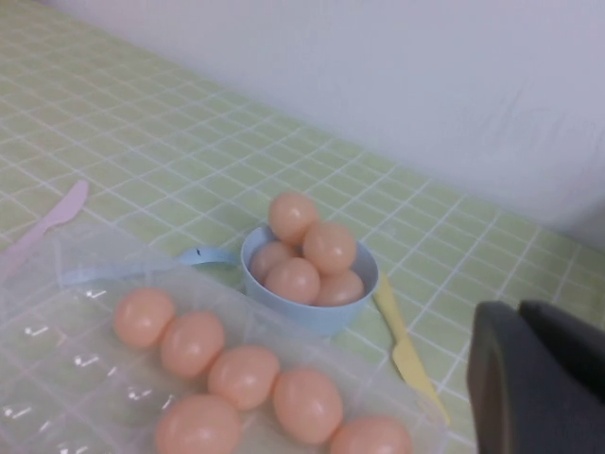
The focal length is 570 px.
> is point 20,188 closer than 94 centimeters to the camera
Yes.
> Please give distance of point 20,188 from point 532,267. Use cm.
53.0 centimeters.
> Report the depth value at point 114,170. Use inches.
24.6 inches.
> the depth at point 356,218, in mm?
630 millimeters.
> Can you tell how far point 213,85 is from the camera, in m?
0.870 meters.
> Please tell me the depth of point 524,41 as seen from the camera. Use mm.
596 millimeters.
